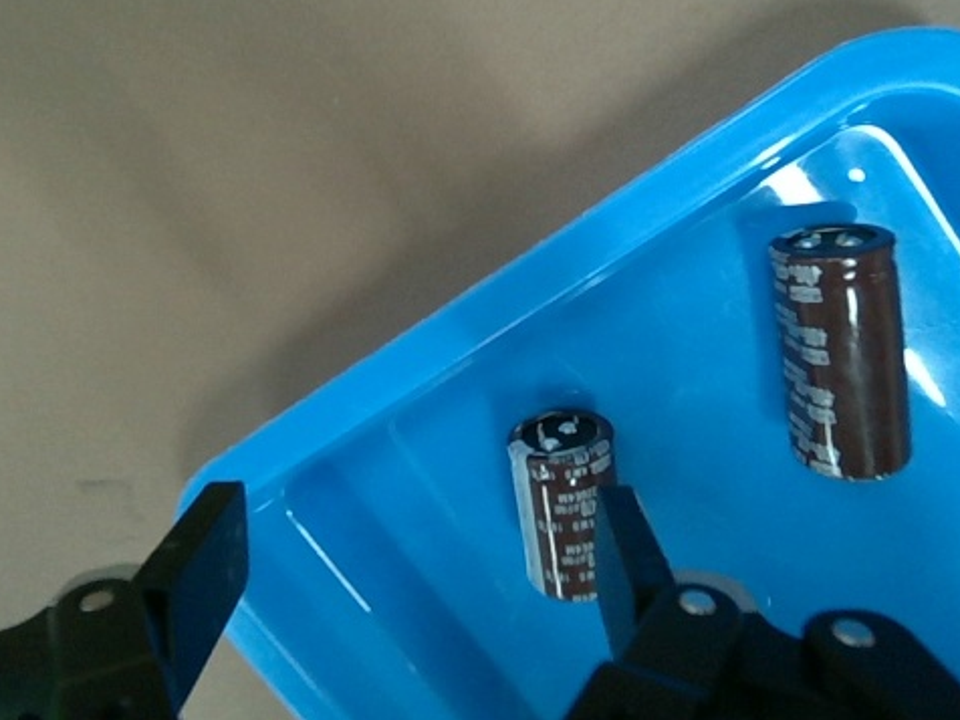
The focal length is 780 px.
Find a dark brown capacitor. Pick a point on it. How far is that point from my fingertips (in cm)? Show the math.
Where the fingertips would meet: pixel (419, 542), depth ≈ 16.4 cm
Dark brown capacitor: pixel (835, 269), depth ≈ 18.6 cm
Forward = object depth − fingertip depth = 18.6 − 16.4 = 2.2 cm
Right of the fingertips ≈ 9.8 cm
Down from the fingertips ≈ -5.7 cm
Total distance = √(forward² + right² + down²) = √(2.2² + 9.8² + (-5.7)²) = 11.5 cm
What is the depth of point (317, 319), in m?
0.24
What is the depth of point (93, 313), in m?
0.25
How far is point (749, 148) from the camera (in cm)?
18.0
